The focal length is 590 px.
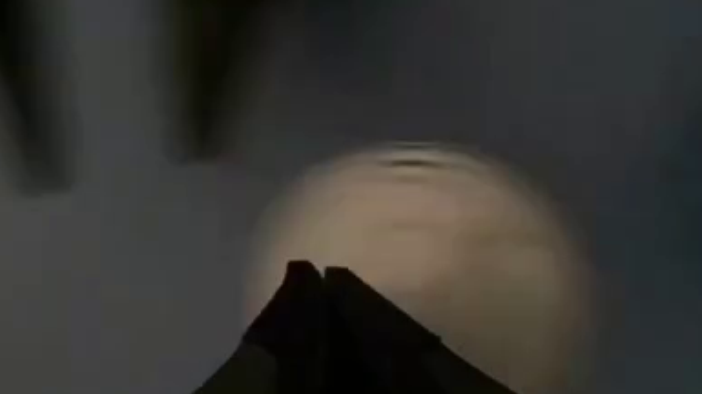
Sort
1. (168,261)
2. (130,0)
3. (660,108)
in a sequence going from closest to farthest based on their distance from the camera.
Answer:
(660,108) < (168,261) < (130,0)

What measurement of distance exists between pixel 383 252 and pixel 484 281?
1.28 inches

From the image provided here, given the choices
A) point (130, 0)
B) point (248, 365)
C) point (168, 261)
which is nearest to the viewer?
point (248, 365)

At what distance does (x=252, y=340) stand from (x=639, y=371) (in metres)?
0.147

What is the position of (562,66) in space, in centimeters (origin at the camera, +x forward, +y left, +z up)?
(20.1, -6.8, 4.2)

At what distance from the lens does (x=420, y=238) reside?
0.197 m

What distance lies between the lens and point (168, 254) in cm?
21.7

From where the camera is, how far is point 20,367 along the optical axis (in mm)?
221

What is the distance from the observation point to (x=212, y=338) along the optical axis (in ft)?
0.682

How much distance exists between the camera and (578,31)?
20.2 cm

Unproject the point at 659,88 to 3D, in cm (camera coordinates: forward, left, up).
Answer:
(19.4, -9.4, 3.4)

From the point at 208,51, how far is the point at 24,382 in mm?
153

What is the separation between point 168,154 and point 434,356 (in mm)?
175

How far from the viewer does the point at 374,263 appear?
19.8 cm

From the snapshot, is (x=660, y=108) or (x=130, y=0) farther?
(x=130, y=0)

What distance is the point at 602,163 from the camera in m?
0.194

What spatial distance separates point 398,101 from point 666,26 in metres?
0.085

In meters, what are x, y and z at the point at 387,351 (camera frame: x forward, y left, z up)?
(0.074, -0.004, -0.019)

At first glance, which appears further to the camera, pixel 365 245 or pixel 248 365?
pixel 365 245

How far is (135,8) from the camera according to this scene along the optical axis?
23.7 centimetres

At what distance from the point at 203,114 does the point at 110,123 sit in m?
0.076

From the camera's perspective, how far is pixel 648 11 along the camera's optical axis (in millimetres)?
199

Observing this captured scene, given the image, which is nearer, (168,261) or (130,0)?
(168,261)
